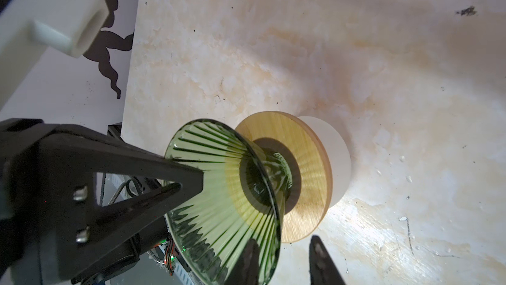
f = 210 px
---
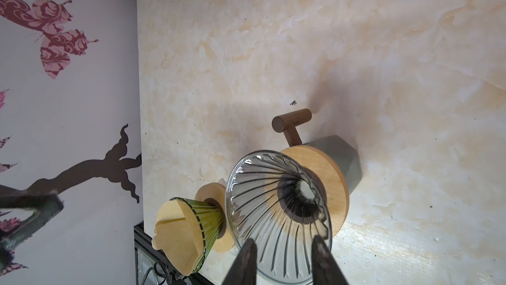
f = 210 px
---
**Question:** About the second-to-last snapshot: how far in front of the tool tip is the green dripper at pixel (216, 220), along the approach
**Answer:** Projected onto the approach axis, the distance from the fingertips to the green dripper at pixel (216, 220) comes to 5.3 cm.

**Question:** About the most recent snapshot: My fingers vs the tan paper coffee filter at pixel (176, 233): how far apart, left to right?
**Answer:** The arm's lateral step to align the jaws with the tan paper coffee filter at pixel (176, 233) is 15.1 cm to the left.

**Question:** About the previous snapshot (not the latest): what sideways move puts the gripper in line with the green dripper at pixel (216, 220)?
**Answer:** Taken left-right from the claw, the green dripper at pixel (216, 220) is located 5.0 cm to the left.

